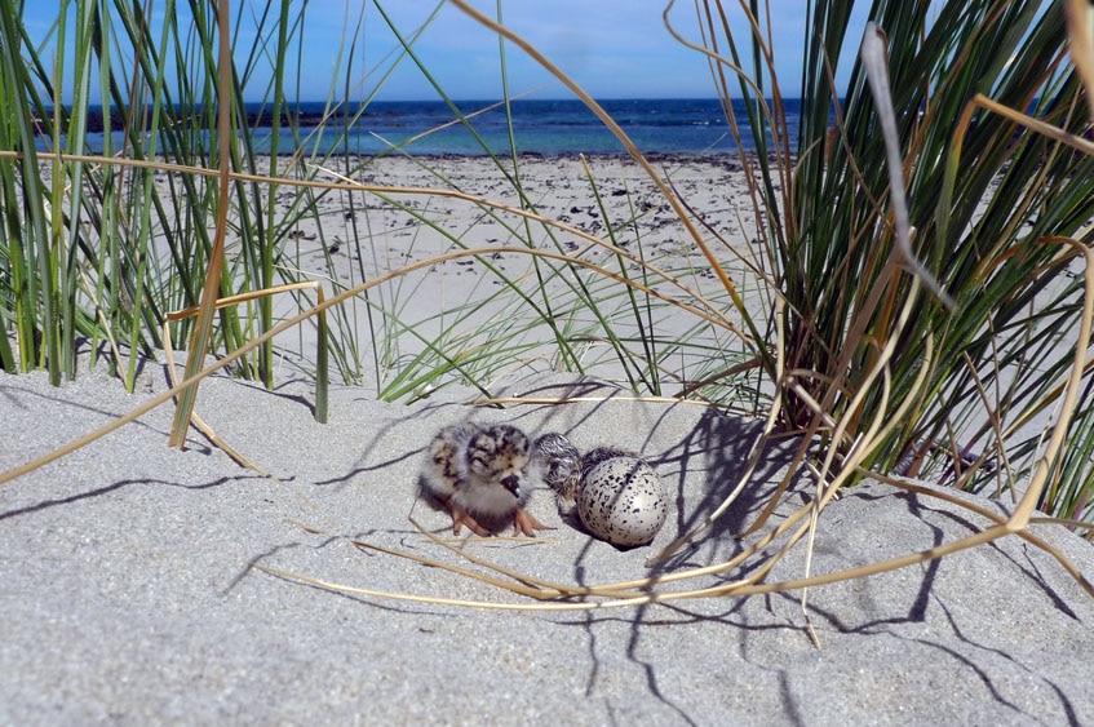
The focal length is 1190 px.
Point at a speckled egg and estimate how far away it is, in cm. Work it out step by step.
Position in the image: (623, 501)
Edge pixels: (589, 469), (656, 533)
Size in the image = sqrt((656 - 589)**2 + (533 - 469)**2) = 93 px
Actual size ~ 3.7 cm
Depth = focal length * actual size / size in the image = 1190 * 3.7 / 93 = 47.3 cm
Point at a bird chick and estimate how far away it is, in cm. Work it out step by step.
Position in the image: (482, 477)
Edge pixels: (439, 431), (534, 536)
Size in the image = sqrt((534 - 439)**2 + (536 - 431)**2) = 142 px
Actual size ~ 6.0 cm
Depth = focal length * actual size / size in the image = 1190 * 6.0 / 142 = 50.3 cm
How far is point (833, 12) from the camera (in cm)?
42.2
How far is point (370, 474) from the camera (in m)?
0.50
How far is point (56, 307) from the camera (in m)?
0.45
